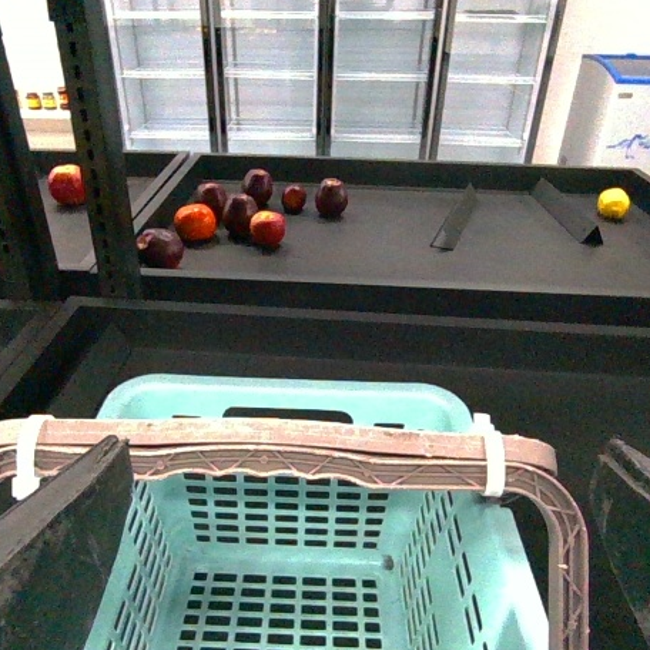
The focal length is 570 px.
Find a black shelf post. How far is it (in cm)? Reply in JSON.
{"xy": [74, 6], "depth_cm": 62.5}
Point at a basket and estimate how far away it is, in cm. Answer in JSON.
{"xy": [274, 569], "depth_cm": 54.3}
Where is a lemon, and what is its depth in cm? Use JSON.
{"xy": [613, 205], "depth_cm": 134.0}
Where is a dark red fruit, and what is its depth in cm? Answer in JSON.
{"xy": [258, 184], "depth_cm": 137.2}
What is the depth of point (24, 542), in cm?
7.0
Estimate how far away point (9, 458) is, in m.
0.257
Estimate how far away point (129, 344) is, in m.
0.852
